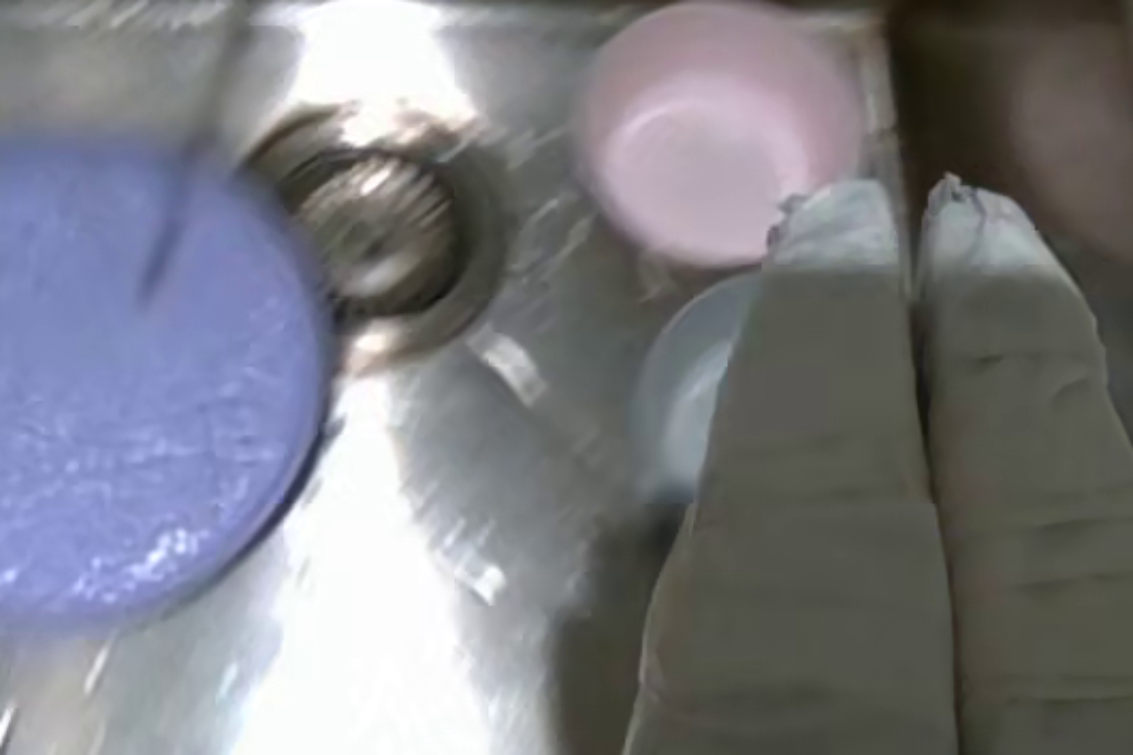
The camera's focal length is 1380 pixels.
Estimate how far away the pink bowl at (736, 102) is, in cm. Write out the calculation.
Real span: about 12.1 cm
Edges: (611, 217), (810, 36)
Span in pixels = sqrt((810 - 611)^2 + (217 - 36)^2) = 269 px
Depth = focal length * real span / span in pixels = 1380 * 12.1 / 269 = 62.1 cm
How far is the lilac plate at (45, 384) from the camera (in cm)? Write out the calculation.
Real span: about 19.8 cm
Edges: (45, 135), (45, 628)
Span in pixels = 628 - 135 = 493 px
Depth = focal length * real span / span in pixels = 1380 * 19.8 / 493 = 55.4 cm
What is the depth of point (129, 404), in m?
0.537
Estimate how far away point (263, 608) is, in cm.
52.9
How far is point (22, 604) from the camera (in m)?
0.503
